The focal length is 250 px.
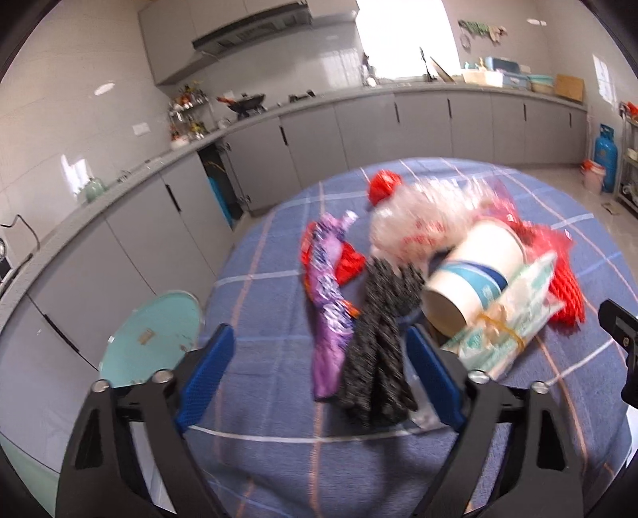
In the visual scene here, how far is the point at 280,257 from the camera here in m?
0.31

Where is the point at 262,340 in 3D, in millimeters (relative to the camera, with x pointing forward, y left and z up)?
(207, 51, -71)

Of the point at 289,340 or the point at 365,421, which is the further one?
the point at 289,340

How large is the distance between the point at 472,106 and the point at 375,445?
2109mm

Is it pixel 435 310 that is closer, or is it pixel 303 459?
pixel 303 459

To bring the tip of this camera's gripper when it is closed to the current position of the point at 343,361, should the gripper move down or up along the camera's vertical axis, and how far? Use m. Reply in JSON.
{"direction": "down", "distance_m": 0.023}

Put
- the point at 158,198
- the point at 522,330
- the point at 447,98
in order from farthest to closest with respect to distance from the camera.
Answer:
the point at 447,98 > the point at 158,198 > the point at 522,330

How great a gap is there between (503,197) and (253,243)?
32.7 cm

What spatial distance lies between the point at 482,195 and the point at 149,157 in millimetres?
2021

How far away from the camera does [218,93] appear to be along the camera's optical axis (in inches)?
68.78

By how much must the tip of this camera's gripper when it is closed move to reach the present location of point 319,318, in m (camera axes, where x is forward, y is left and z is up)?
(0.057, 0.000, -0.010)

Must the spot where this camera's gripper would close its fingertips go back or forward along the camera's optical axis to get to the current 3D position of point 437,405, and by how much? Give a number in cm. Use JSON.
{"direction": "back", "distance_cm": 5.9}

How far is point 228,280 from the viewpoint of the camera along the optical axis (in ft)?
0.97

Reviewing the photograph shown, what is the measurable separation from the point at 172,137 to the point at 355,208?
2.12 m

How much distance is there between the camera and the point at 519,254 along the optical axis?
14.9cm

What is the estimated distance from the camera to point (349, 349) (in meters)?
0.14

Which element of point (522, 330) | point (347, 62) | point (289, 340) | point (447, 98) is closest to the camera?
point (522, 330)

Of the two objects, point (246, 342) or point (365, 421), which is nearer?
point (365, 421)

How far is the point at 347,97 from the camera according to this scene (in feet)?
4.52

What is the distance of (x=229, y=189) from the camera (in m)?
1.79

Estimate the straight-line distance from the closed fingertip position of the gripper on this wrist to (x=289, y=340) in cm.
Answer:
8.5

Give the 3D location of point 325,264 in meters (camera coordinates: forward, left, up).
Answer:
(0.217, -0.005, -0.003)

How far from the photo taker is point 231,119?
184.4cm

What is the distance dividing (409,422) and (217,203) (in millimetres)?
1502

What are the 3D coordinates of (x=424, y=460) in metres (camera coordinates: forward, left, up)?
(0.100, -0.062, -0.118)

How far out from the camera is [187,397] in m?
0.06

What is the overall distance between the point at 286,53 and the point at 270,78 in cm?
28.1
